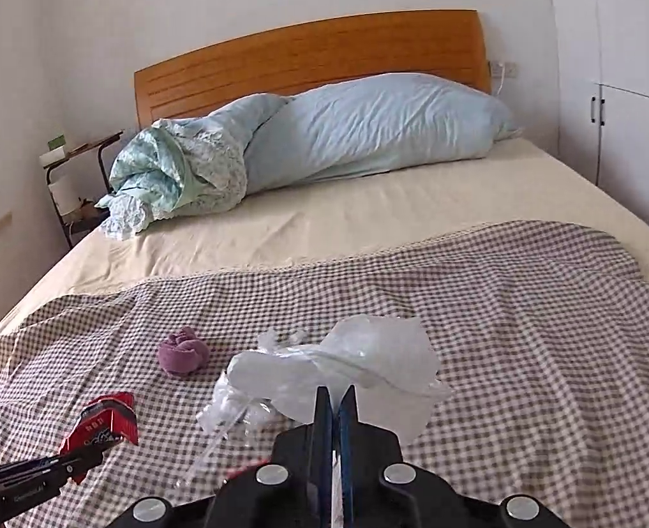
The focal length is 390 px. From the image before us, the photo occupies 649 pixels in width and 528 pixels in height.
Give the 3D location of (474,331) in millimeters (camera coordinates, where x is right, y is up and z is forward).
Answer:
(216, -95, 532)

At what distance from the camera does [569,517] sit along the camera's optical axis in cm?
25.9

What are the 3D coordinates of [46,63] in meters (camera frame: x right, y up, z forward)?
(-1.656, 1.240, 1.687)

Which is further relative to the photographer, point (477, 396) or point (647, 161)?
point (647, 161)

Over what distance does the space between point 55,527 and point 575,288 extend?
0.846 metres

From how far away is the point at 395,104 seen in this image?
118.2cm

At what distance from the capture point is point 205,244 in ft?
3.309

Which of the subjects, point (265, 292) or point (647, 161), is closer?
point (265, 292)

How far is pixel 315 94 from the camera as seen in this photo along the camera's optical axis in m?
1.334

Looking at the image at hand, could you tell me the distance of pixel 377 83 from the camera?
1.285 meters

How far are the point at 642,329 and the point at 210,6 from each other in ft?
6.909

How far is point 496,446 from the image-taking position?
36.7 centimetres

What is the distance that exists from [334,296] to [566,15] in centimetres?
187.3

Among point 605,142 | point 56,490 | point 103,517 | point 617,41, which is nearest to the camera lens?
point 56,490

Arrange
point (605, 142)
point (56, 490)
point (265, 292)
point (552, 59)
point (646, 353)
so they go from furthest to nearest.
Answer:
1. point (552, 59)
2. point (605, 142)
3. point (265, 292)
4. point (646, 353)
5. point (56, 490)

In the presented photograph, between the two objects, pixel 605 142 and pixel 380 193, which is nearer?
pixel 380 193

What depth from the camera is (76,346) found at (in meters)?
0.654

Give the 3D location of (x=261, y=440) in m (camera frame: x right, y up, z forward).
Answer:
(-0.079, -0.214, 0.444)

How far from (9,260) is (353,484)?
2.048 meters

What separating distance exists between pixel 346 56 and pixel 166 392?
5.365 feet

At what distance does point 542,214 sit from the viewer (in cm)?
81.6

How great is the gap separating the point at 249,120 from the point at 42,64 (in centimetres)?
164.7

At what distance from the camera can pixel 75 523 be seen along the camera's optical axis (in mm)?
314
